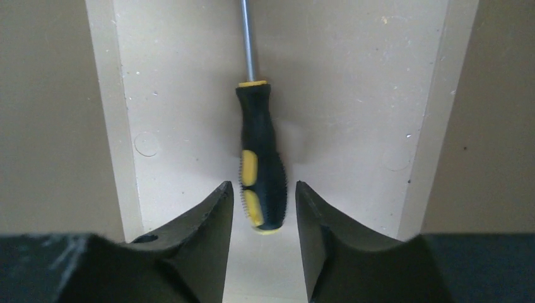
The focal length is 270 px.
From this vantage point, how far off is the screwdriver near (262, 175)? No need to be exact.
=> about 15 centimeters
